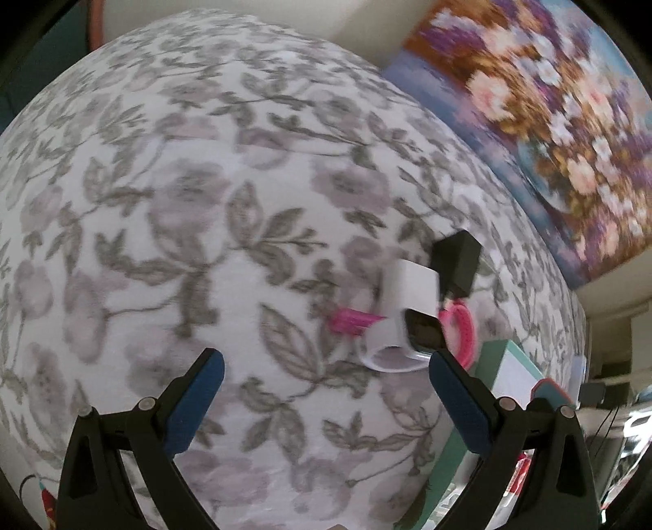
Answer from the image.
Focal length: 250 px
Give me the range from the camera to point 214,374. 0.095 m.
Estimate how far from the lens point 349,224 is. 0.196 m.
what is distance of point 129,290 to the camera 0.129 m.
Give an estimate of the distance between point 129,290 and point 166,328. 0.038 m.
